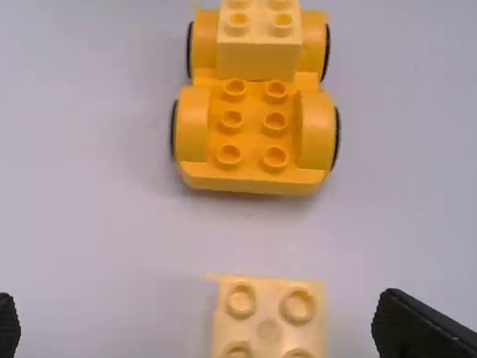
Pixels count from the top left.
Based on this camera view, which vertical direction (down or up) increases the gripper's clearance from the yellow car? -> Down
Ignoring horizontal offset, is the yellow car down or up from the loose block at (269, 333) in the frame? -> Up
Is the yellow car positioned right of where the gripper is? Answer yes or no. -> Yes
